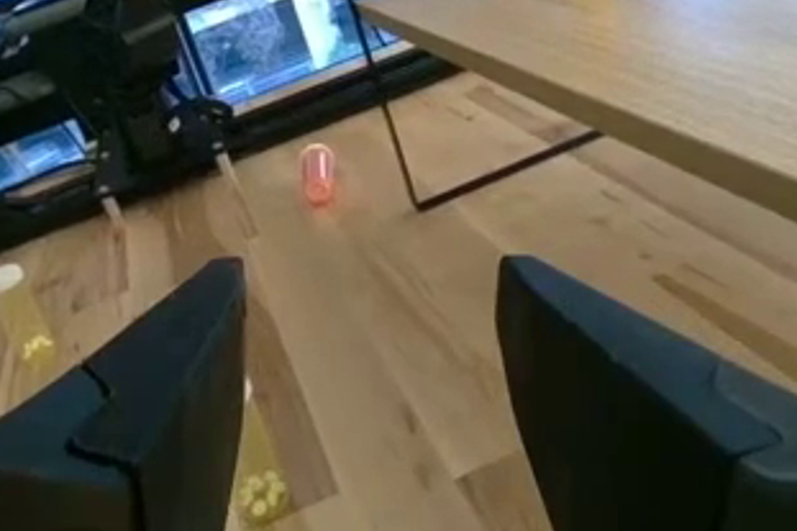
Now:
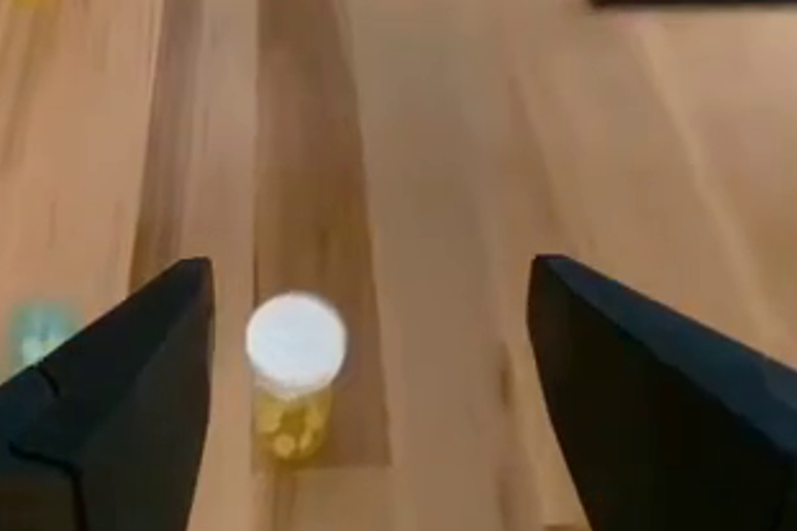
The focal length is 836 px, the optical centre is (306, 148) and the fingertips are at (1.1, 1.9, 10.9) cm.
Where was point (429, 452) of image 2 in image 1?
[363, 474]
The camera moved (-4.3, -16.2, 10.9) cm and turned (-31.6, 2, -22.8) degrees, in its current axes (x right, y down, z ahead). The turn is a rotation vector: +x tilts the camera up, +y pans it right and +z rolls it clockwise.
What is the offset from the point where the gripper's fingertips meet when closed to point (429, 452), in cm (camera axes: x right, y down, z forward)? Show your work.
Match in image 1: (363, 474)
Lens distortion: small
With the camera's turn undone = (363, 474) rotated by (31.6, -2, 22.8) degrees = (297, -1)
Disparity in y = -1 − 452 = -453 px
Pixels from centre = -1 − 148 = -149 px
Depth = (focal length × move down − pixels from centre × move ahead) ÷ disparity = (836 × (-16.2) − (-149) × 10.9) ÷ (-453) = (-13543.2 − (-1624.1)) ÷ (-453) = -11919.1 ÷ (-453) = 26.3 cm
Right of the camera = (x − centre x) × depth ÷ focal length = (429 − 306) × 26.3 ÷ 836 = 3.9 cm
Down from the camera = (y − centre y) × depth ÷ focal length = (452 − 148) × 26.3 ÷ 836 = 9.6 cm
Offset = (right, down, depth) − fingertips = (3.9, 9.6, 26.3) − (1.1, 1.9, 10.9) = (2.8, 7.7, 15.4) cm
If I closed now, would that point be between the fingertips? no
